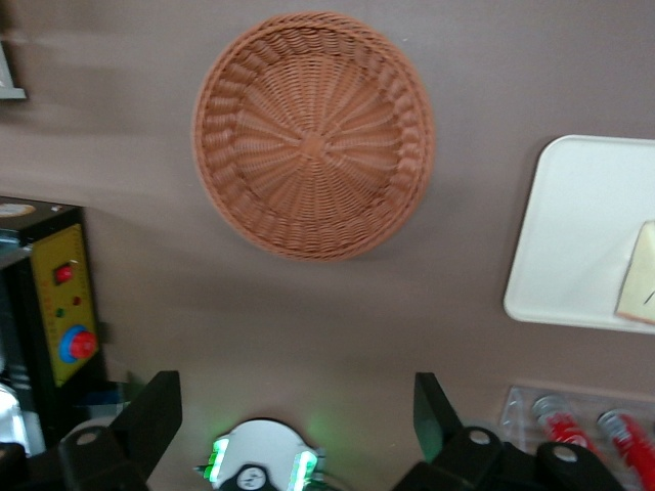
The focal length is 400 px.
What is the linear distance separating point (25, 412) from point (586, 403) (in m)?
0.86

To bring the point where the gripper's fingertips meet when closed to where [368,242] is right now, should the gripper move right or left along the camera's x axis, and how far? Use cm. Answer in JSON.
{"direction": "right", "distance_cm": 6.2}

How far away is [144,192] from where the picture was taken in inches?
22.68

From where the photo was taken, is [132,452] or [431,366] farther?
[431,366]

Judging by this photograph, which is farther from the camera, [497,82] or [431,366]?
[431,366]

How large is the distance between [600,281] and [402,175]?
32.9 centimetres

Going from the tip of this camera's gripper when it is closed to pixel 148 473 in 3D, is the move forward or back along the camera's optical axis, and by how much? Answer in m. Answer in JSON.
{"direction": "back", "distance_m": 0.042}

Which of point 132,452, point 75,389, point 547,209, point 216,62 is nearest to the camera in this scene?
point 132,452

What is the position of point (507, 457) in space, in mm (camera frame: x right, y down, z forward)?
(45, 53, 101)

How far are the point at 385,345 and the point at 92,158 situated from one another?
20.38 inches

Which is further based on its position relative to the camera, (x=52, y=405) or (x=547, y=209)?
(x=52, y=405)

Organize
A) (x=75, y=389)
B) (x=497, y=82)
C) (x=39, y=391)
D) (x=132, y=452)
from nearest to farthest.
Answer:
(x=132, y=452) → (x=497, y=82) → (x=39, y=391) → (x=75, y=389)

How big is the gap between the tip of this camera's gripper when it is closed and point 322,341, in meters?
0.49

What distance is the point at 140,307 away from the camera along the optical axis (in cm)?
64.9

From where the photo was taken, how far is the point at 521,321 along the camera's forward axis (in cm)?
59.6

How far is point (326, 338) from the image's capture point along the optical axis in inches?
25.11

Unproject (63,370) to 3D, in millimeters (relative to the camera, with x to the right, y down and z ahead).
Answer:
(-397, 179, 587)

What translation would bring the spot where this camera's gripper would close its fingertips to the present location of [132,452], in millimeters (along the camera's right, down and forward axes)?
(-45, 6, -50)

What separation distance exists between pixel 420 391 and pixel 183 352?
62.1cm

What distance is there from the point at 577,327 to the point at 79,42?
2.618 ft

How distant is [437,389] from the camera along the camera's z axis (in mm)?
130

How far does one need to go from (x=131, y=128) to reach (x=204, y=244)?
0.19 meters

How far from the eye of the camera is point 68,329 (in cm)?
58.5

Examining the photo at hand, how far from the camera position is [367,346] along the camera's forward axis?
63.7 cm

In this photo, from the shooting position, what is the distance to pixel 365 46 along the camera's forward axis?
43.5 cm

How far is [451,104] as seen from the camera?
496 millimetres

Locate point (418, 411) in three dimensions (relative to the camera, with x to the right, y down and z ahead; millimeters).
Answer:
(31, 57, 141)
